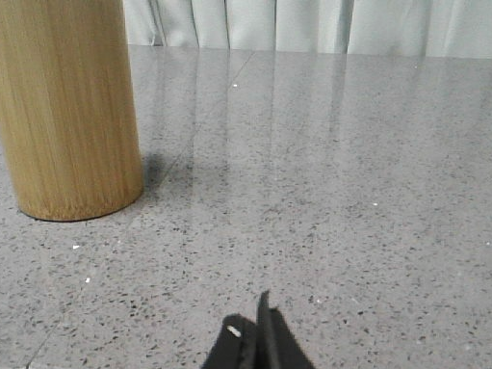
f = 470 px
Q1. What is the remaining forward travel for the fingers to reach the bamboo holder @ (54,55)? I need it in meters.
A1. 0.157 metres

Q2. In the gripper frame, what is the left/right and up/down move toward the bamboo holder? I need it in meters.
A2. 0.101 metres to the left; 0.064 metres up

